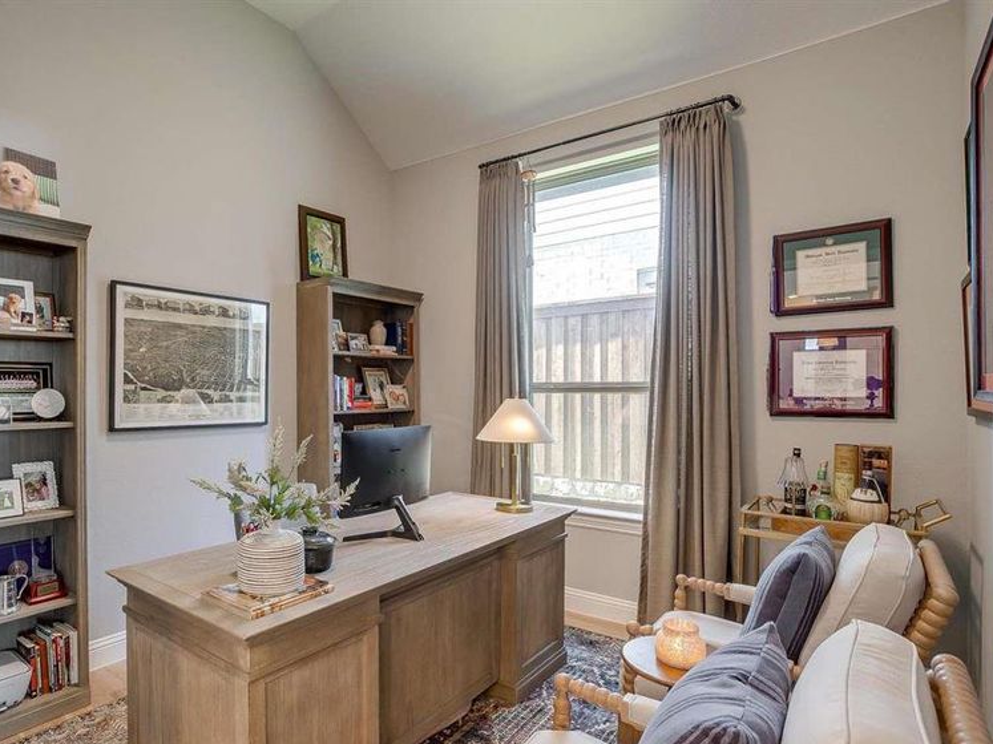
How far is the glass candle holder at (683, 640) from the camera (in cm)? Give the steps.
Edges: (681, 616), (681, 671)
Real size ~ 18.1 cm
Apparent size = 671 - 616 = 55 px
Focal length ~ 570 px
Distance from the camera = focal length * real size / apparent size = 570 * 18.1 / 55 = 187.6 cm
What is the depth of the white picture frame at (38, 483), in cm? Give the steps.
Edges: (31, 461), (38, 511)
Real size ~ 22.5 cm
Apparent size = sqrt((38 - 31)**2 + (511 - 461)**2) = 50 px
Distance from the camera = focal length * real size / apparent size = 570 * 22.5 / 50 = 256.5 cm
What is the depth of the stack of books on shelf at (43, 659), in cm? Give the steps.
Edges: (41, 622), (41, 696)
Real size ~ 31.9 cm
Apparent size = 696 - 622 = 74 px
Distance from the camera = focal length * real size / apparent size = 570 * 31.9 / 74 = 245.7 cm
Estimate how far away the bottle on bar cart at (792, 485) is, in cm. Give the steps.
Edges: (794, 447), (794, 515)
Real size ~ 31.9 cm
Apparent size = 515 - 447 = 68 px
Distance from the camera = focal length * real size / apparent size = 570 * 31.9 / 68 = 267.4 cm
